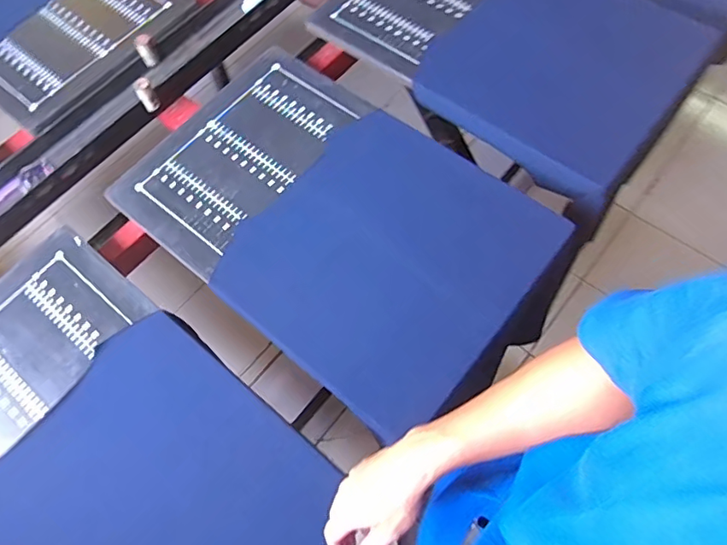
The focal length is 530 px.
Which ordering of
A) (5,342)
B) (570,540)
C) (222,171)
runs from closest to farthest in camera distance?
1. (570,540)
2. (5,342)
3. (222,171)

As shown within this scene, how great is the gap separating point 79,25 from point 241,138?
18.53 inches

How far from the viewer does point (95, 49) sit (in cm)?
98.2

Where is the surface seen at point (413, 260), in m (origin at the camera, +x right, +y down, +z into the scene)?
(0.071, -0.017, 0.771)

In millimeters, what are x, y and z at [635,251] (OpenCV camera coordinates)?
(976, -76, 1974)

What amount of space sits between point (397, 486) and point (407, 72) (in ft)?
2.302

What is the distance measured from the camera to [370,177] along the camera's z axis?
32.06 inches

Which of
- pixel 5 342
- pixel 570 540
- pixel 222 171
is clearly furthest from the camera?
pixel 222 171

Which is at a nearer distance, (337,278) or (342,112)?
(337,278)

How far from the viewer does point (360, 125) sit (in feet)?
2.856

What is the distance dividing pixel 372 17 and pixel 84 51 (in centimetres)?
56.6

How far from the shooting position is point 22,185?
831 millimetres

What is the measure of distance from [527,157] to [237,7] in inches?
24.15

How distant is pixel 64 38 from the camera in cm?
100.5

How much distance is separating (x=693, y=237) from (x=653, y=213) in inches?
5.67

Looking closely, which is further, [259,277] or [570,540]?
[259,277]

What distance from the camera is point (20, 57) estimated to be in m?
0.963

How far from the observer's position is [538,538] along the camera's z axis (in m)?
0.341

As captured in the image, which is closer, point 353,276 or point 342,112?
point 353,276

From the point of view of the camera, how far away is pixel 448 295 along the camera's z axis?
748 millimetres

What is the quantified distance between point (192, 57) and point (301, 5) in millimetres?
396

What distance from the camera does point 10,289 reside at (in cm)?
75.2

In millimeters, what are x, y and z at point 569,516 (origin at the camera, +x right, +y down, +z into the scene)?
(120, 143, 317)
